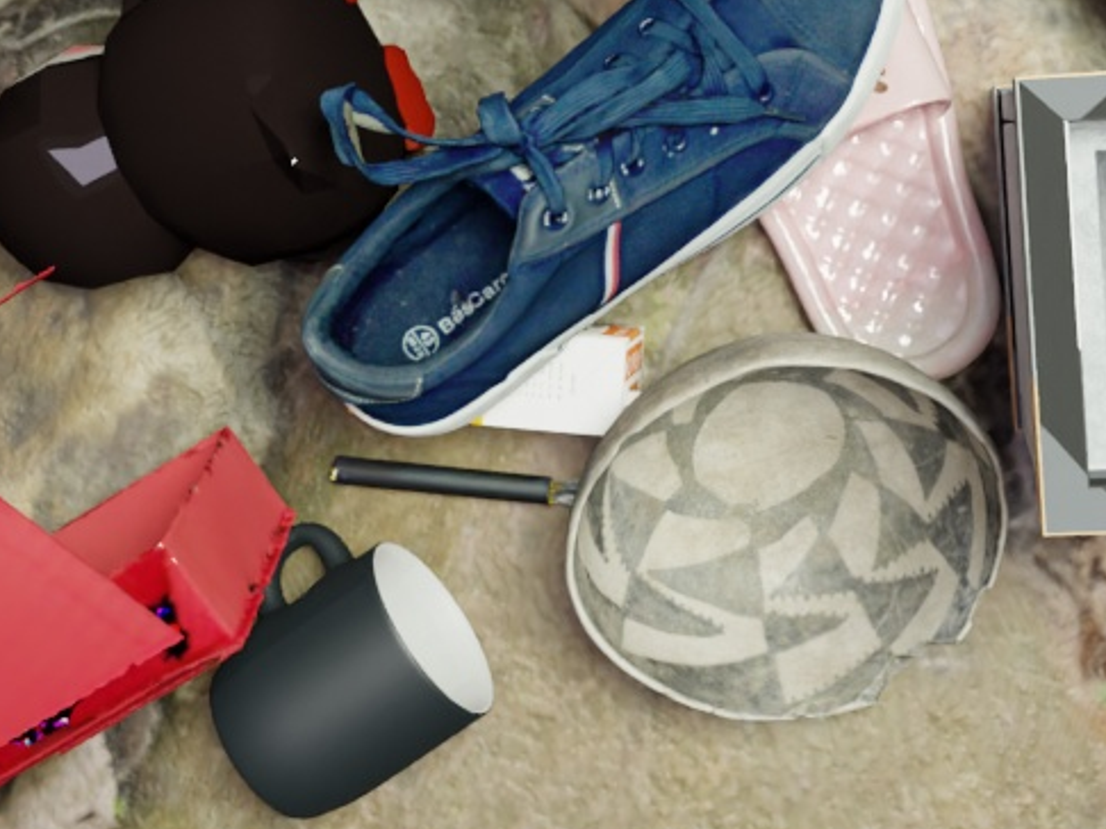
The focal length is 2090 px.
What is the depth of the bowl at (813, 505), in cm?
85.7
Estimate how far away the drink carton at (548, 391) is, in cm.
89.5
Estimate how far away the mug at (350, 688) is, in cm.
90.4
